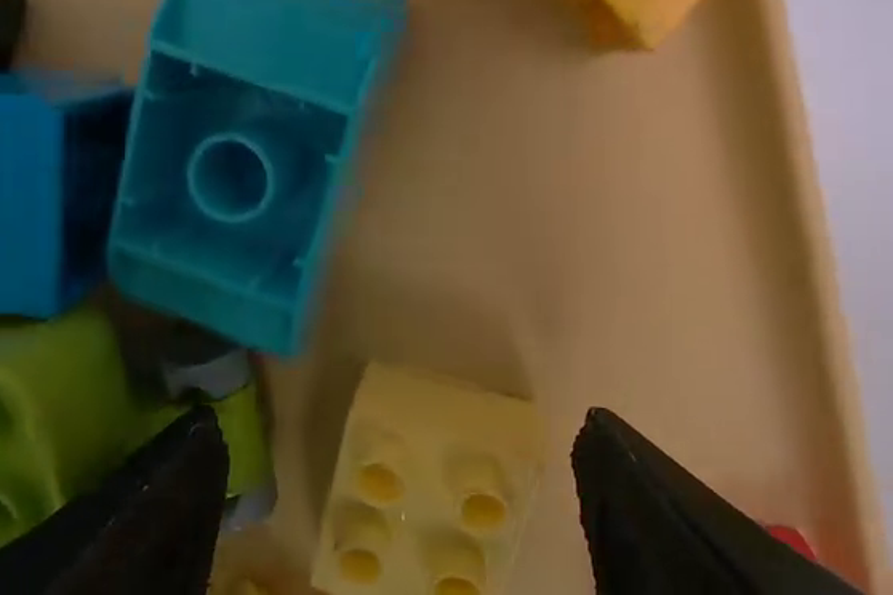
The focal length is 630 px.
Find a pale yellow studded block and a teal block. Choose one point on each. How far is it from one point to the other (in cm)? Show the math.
Pale yellow studded block: pixel (421, 491), depth ≈ 10.0 cm
Teal block: pixel (245, 139), depth ≈ 8.9 cm
Gap across the image ≈ 6.1 cm
Depth gap = 10.0 − 8.9 = 1.1 cm
Distance = √(gap across the image² + depth gap²) = √(6.1² + 1.1²) = 6.2 cm
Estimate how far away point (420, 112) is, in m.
0.105
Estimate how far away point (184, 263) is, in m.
0.093
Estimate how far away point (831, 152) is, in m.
0.098
